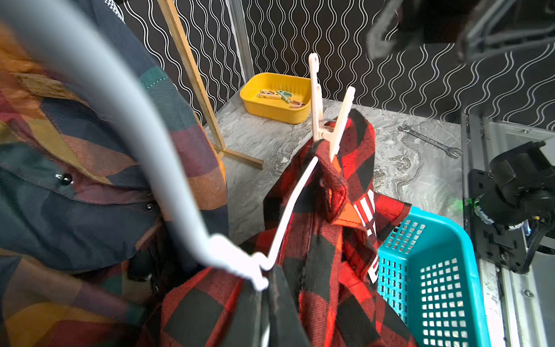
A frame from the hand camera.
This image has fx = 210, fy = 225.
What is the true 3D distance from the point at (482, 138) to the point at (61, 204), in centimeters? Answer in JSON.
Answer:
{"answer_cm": 84.4}
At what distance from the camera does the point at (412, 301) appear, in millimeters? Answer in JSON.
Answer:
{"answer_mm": 368}
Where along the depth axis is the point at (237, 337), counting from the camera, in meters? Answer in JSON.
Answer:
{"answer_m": 0.060}
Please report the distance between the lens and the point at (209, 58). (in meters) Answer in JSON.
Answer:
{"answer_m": 0.656}
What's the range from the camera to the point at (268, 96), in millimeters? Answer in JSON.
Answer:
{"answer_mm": 733}
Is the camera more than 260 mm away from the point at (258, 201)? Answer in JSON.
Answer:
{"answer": true}
